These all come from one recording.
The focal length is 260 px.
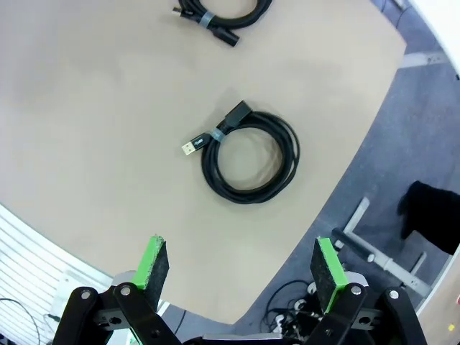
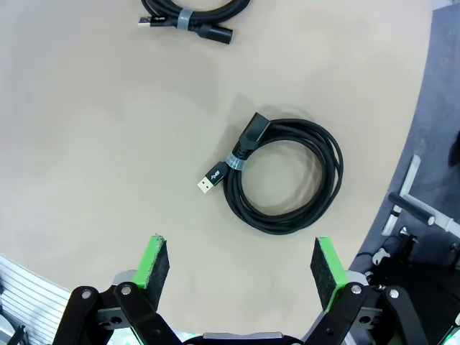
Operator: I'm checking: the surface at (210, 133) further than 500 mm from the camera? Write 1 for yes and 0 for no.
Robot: 0
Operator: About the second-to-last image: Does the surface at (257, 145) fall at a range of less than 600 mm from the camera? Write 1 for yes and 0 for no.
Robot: 1
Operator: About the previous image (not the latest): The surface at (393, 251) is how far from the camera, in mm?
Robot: 1628 mm
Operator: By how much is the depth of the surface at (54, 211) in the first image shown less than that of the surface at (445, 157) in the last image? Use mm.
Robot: 939 mm
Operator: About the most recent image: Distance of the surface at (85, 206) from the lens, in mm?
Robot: 266 mm
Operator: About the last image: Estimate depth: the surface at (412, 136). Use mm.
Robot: 1185 mm
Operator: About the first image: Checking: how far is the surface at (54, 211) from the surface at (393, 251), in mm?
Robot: 2034 mm
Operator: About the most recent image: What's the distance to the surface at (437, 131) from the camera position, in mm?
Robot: 1187 mm
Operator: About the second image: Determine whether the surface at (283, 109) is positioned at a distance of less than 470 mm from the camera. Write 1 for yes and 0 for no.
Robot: 1
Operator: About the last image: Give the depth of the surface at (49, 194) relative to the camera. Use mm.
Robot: 259 mm
